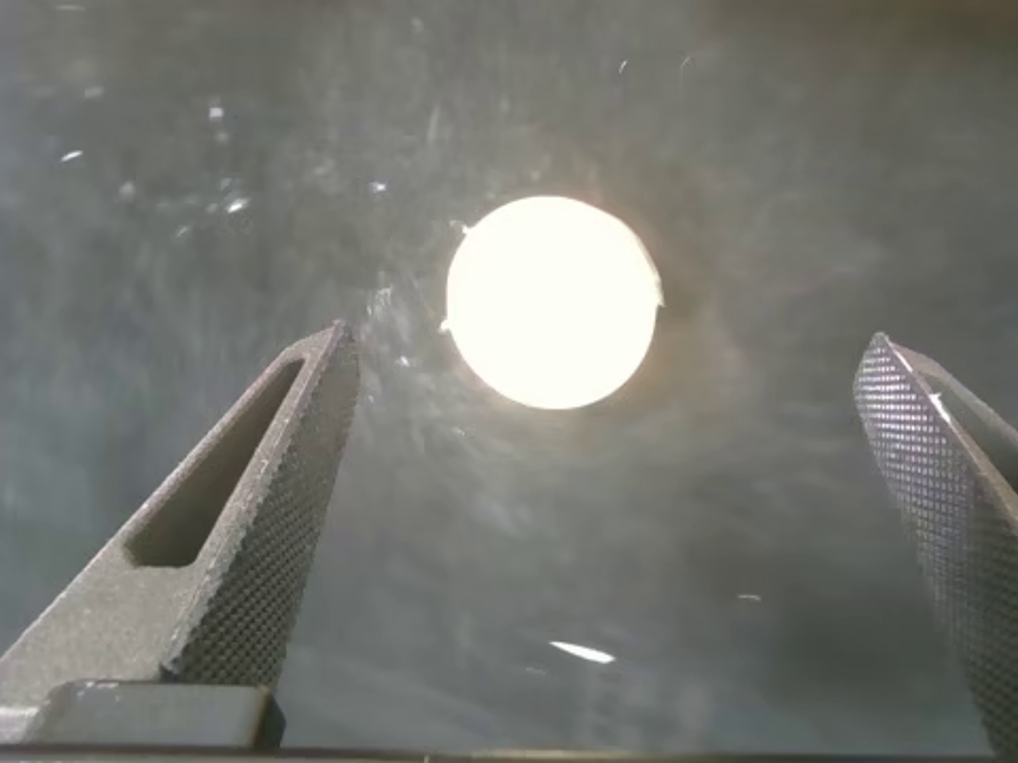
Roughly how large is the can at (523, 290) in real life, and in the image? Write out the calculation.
Physical span ≈ 6.9 cm
Edges: (451, 259), (650, 345)
Span in the image = √((650 - 451)² + (345 - 259)²) = 217 px
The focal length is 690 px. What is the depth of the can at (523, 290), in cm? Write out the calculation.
Distance from the camera = focal length · physical span / span in the image = 690 · 6.9 / 217 = 21.9 cm
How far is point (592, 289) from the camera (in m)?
0.210
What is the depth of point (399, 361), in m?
0.277
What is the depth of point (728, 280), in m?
0.237
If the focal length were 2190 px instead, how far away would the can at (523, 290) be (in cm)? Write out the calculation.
Distance from the camera = focal length · physical span / span in the image = 2190 · 6.9 / 217 = 69.6 cm
